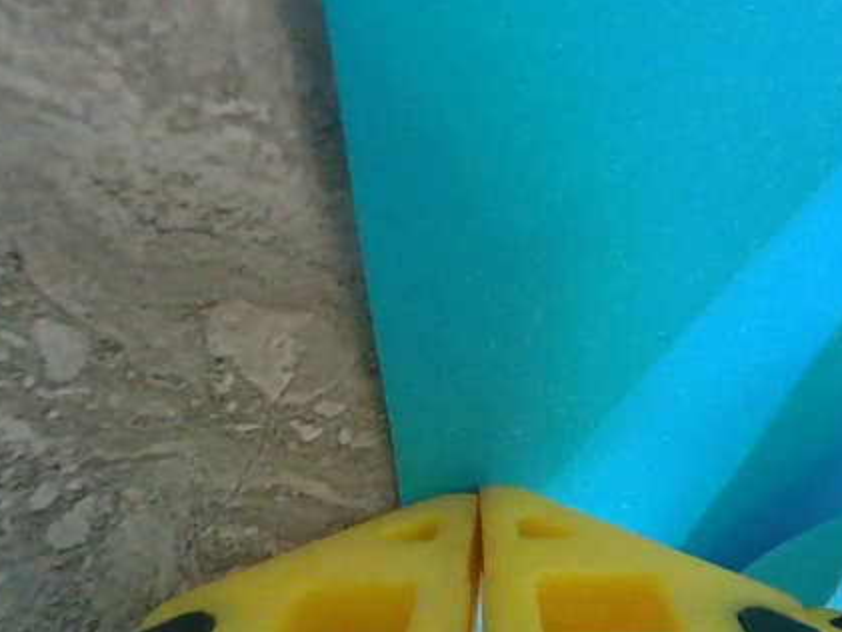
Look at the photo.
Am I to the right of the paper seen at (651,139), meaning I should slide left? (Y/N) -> N.
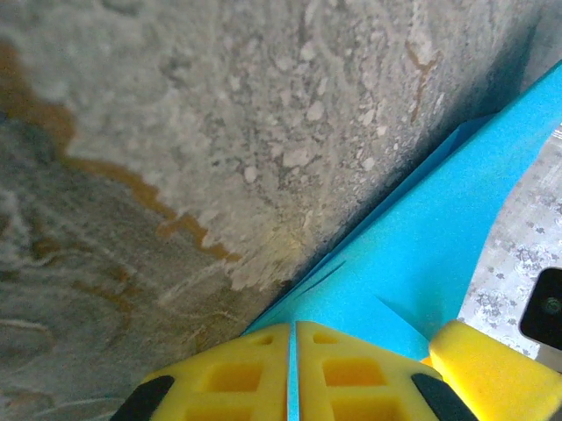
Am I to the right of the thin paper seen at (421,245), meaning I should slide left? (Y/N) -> N.
